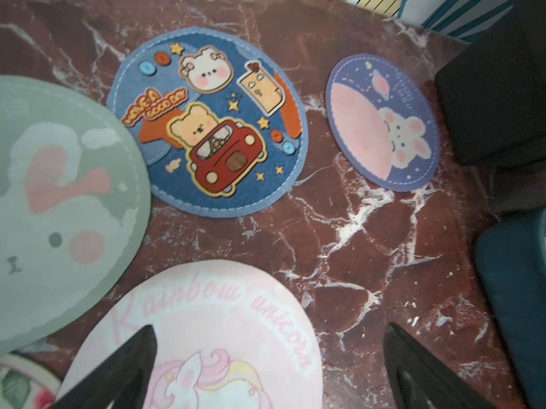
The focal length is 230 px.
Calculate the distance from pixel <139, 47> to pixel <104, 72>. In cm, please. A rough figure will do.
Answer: about 4 centimeters
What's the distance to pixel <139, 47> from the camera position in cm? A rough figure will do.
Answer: about 20 centimeters
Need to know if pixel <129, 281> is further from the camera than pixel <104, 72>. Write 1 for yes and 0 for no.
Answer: 0
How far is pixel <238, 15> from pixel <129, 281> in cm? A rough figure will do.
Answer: about 27 centimeters
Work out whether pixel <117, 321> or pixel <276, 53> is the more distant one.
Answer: pixel <276, 53>
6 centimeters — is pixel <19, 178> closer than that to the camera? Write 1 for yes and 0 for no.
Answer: 0
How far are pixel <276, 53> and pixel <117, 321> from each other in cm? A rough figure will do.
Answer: about 28 centimeters
